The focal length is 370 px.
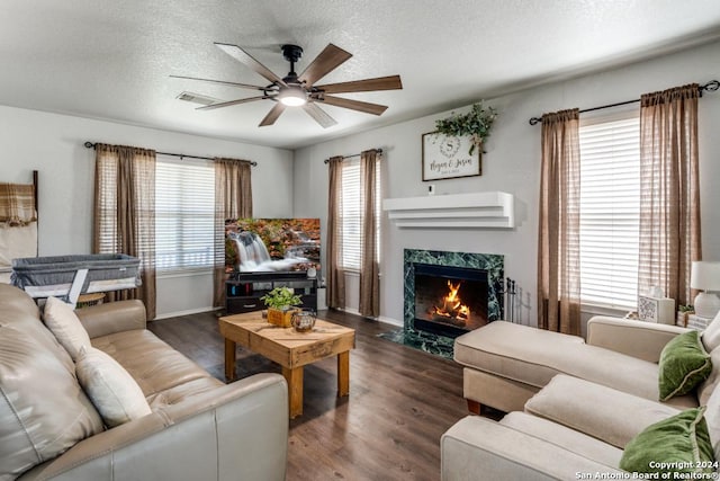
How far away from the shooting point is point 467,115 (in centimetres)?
386

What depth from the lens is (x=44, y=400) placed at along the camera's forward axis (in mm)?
1090

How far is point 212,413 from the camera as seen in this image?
4.35ft

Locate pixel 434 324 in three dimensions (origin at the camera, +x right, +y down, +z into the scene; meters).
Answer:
(0.87, 0.98, 4.30)

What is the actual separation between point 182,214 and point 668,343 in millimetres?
5428

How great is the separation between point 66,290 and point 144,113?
241cm

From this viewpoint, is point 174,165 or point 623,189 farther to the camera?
point 174,165

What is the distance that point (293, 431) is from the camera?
2.37 meters

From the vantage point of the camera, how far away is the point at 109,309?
2.92 metres

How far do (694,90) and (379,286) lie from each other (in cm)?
356

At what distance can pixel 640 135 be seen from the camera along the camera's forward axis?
9.47 feet

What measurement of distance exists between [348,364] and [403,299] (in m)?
1.93

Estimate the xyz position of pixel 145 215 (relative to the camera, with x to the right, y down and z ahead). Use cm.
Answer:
(-282, -33, 488)

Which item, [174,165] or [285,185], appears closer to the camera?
[174,165]

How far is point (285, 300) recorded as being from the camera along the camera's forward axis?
3096 mm

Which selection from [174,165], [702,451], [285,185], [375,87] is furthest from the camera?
[285,185]

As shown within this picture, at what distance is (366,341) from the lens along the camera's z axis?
4.11 meters

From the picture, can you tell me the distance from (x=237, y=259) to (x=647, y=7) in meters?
4.69

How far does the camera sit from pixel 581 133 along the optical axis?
128 inches

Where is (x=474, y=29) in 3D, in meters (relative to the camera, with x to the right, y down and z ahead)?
(0.76, -1.39, 2.46)

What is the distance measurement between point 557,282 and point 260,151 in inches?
186

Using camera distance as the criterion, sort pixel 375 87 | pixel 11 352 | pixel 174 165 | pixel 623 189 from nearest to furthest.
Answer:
pixel 11 352, pixel 375 87, pixel 623 189, pixel 174 165

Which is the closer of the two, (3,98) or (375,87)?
(375,87)
